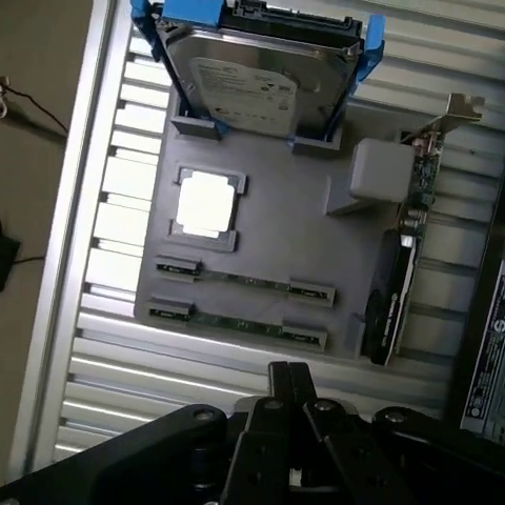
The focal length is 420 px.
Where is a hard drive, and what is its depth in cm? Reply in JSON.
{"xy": [257, 79], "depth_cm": 23.1}
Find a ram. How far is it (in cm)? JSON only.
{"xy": [237, 323], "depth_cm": 34.4}
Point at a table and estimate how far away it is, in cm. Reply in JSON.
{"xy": [120, 347], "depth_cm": 35.8}
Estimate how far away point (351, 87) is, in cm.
22.2
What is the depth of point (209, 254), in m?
0.34
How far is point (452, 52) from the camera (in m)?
0.34
